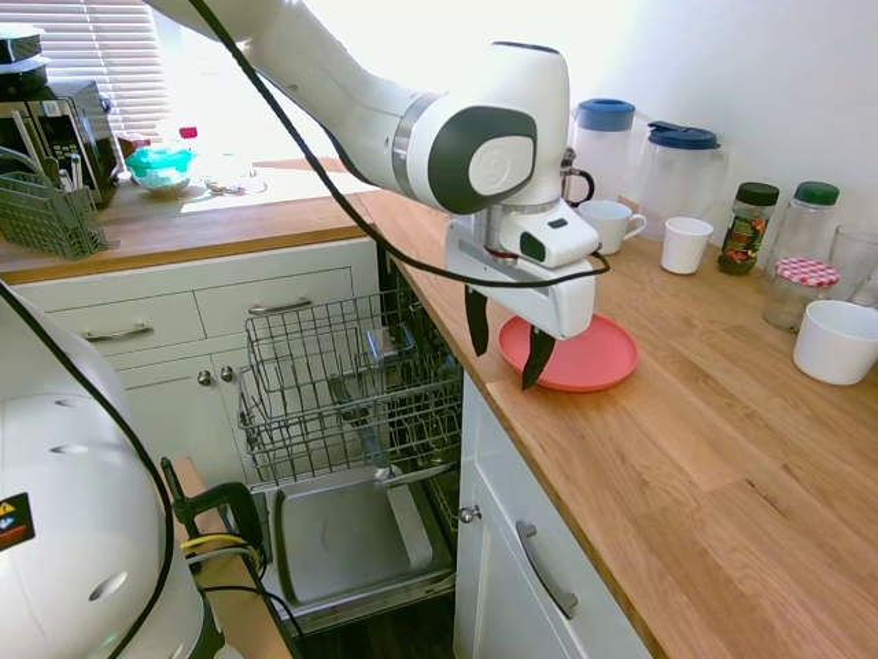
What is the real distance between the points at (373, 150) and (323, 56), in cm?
8.0
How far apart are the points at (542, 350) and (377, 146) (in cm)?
27.3
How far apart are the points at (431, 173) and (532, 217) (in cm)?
13.0
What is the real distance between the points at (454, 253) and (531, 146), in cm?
20.7
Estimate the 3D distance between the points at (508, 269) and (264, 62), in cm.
29.6
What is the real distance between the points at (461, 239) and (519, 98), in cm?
20.0
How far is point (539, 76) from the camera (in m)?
0.433
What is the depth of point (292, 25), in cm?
37.1
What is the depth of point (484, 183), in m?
0.416
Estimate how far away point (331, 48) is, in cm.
41.4
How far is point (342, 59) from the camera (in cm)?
42.7
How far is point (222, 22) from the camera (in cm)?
27.7
